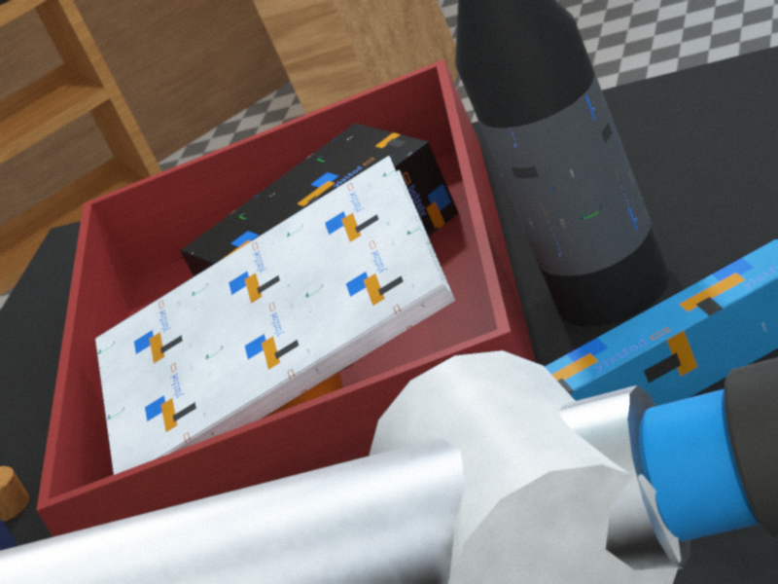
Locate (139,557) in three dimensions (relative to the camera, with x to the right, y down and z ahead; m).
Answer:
(-0.100, 0.106, 0.763)

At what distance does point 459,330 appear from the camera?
1.250 m

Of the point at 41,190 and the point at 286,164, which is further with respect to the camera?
the point at 41,190

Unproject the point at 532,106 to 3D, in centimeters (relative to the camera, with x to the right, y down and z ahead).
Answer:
(8.4, -10.8, 111.5)

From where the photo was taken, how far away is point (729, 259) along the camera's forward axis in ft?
3.942

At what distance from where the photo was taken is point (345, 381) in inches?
49.32

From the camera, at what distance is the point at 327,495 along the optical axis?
811 millimetres

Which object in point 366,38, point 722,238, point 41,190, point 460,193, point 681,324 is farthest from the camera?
point 41,190

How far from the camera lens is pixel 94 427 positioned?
126.9 centimetres

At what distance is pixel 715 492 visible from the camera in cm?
82.5

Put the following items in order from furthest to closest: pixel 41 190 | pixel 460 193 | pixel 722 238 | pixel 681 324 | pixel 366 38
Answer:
1. pixel 41 190
2. pixel 366 38
3. pixel 460 193
4. pixel 722 238
5. pixel 681 324

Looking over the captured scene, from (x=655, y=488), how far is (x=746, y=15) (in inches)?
112.94

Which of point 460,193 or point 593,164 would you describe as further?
point 460,193

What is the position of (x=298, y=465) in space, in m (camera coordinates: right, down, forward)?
(-0.054, 0.102, 1.123)

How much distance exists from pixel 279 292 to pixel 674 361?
0.266m

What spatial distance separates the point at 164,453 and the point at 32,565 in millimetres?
401

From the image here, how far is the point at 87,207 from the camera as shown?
1.463m

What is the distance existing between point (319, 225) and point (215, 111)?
2.903 metres

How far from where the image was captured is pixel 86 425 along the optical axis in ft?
4.108

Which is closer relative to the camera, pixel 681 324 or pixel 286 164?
pixel 681 324

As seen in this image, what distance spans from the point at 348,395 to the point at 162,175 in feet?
1.360

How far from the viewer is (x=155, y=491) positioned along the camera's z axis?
1.125 m
